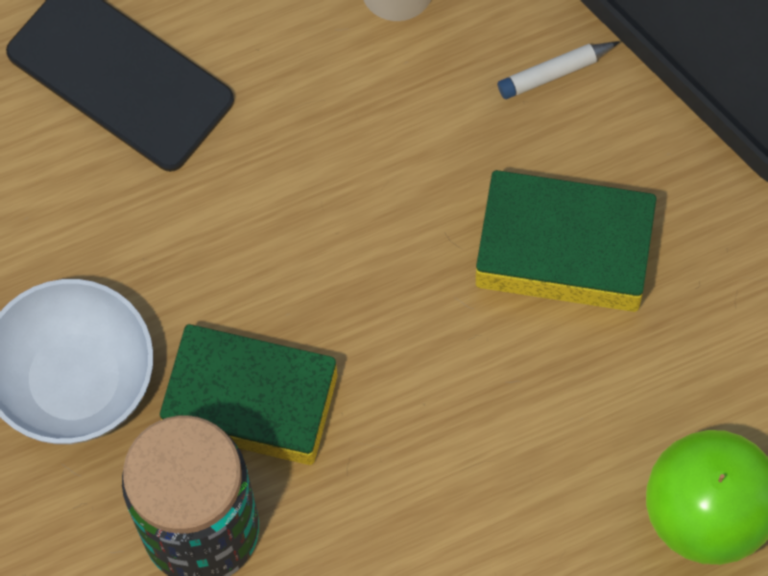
Measured point to point, the bowl located at [71, 361] and the marker located at [553, 69] are 0.4 m apart.
The distance from the camera to the marker located at [553, 69] is 1.7 m.
The actual distance between the jar located at [190, 497] and the spot at pixel [575, 15] is close to 0.5 m.
